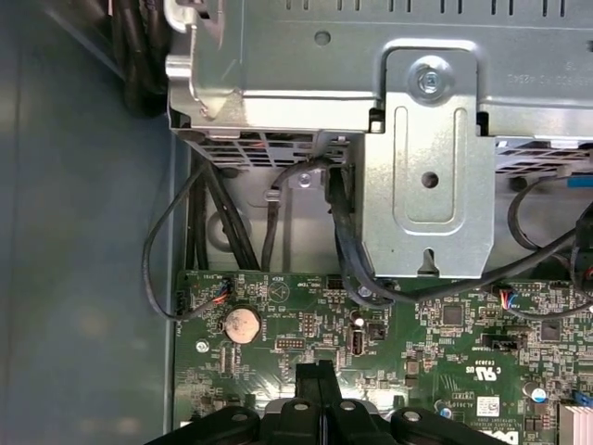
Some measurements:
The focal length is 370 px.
- Please tell me the depth of the metal drive cage at (426,168) as seen from the camera. (Unit: cm)
- 13.4 centimetres
- What's the distance from my viewpoint to the spot at (482,313) (cm)?
- 21.4 centimetres
- What's the 3D distance the spot at (555,330) to the metal drive cage at (426,168) (cm)?
- 15.5 centimetres
- I want to know how far the spot at (264,50) is from the spot at (482,313). (Unit: cm)
- 18.6 centimetres
- i need the depth for the spot at (555,330)
(Unit: cm)
- 21.3 centimetres
- Which of the spot at (297,336) and the spot at (264,50) is at the greater distance from the camera?
- The spot at (297,336)
- the spot at (284,65) further than 9 centimetres from cam
Answer yes or no.
- Yes
